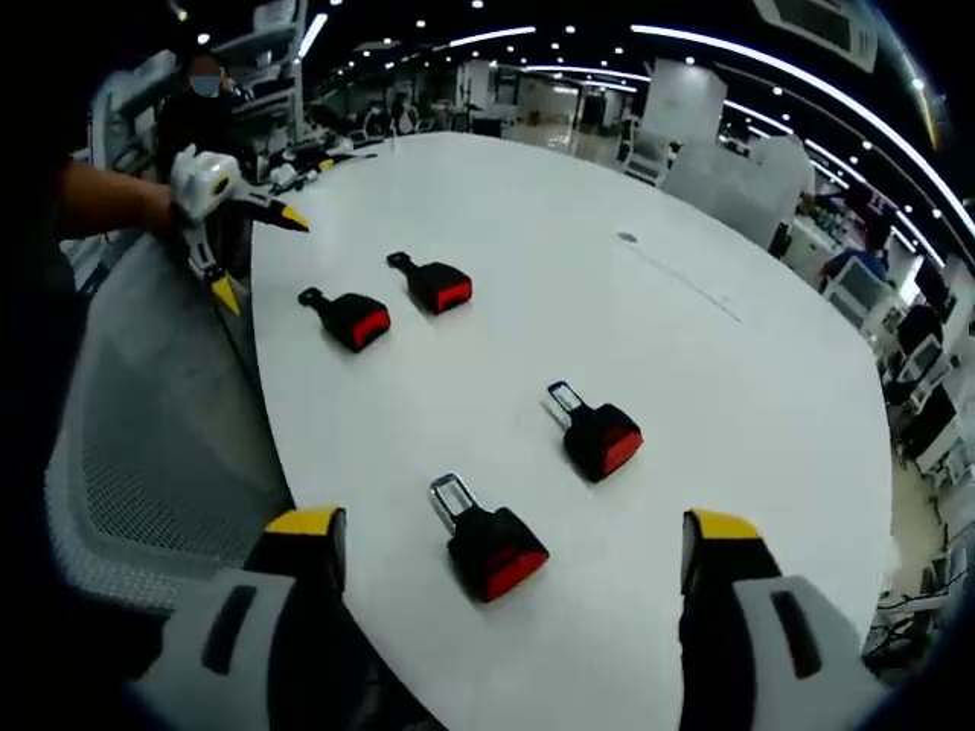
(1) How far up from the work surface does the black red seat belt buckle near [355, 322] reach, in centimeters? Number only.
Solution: 3.4
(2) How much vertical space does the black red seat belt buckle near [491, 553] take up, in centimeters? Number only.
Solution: 3.0
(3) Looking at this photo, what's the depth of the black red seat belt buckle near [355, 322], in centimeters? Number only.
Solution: 27.3
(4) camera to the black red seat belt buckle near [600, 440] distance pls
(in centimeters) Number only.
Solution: 21.6
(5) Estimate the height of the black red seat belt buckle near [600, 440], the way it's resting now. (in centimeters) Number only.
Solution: 2.9
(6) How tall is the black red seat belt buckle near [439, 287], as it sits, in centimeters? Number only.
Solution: 3.1
